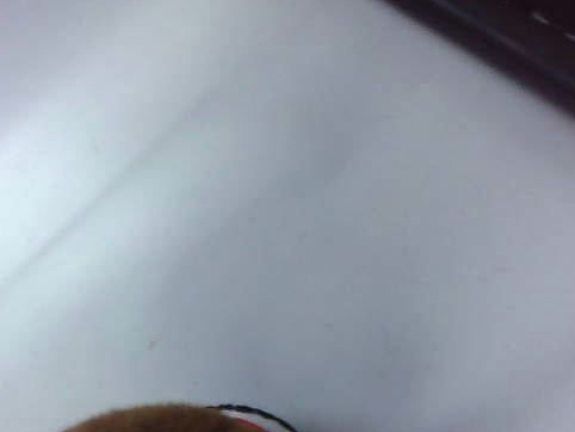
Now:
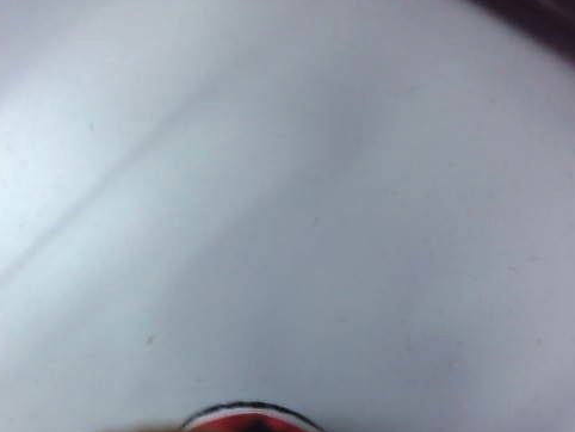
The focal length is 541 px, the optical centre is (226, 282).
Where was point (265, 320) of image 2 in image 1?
[252, 326]
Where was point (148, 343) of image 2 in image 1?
[144, 347]
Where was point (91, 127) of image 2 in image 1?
[92, 148]
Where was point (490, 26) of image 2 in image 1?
[457, 58]
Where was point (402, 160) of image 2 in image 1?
[377, 179]
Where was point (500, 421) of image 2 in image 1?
[468, 420]
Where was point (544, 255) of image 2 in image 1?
[507, 267]
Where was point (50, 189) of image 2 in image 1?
[54, 205]
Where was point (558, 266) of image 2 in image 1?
[520, 277]
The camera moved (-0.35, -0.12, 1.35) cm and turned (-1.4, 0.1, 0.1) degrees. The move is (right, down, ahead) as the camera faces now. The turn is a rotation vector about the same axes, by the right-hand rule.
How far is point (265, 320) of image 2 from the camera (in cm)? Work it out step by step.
In image 1: (252, 326)
Lens distortion: small
With the camera's turn undone = (252, 326) rotated by (1.4, -0.1, -0.1) degrees = (251, 313)
Parallax in x = 251 - 265 = -14 px
Pixels from centre = 251 - 226 = 25 px
Depth = (focal length · move right - pixels from centre · move ahead) / parallax = (541 · (-0.35) - 25 · 1.35) / (-14) = (-189.35 - 33.75) / (-14) = -223.1 / (-14) = 15.9 cm
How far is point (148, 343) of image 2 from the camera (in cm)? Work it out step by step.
In image 1: (144, 347)
Lens distortion: small
With the camera's turn undone = (144, 347) rotated by (1.4, -0.1, -0.1) degrees = (143, 334)
Parallax in y = 334 - 343 = -9 px, too small to triangulate
Depth by eye ≈ 16.7 cm
